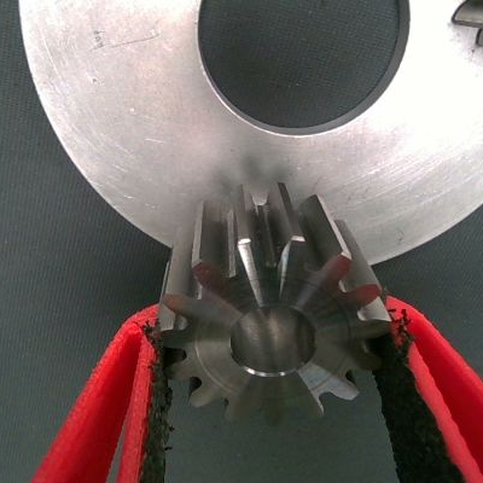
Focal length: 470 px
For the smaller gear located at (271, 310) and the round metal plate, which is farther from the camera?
The round metal plate
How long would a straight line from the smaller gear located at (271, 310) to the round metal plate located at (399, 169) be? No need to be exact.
About 6 cm
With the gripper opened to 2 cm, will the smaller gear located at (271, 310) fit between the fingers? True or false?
False
